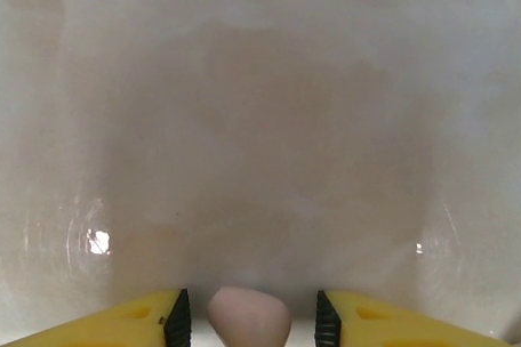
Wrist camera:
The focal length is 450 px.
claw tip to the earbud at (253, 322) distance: 6 mm
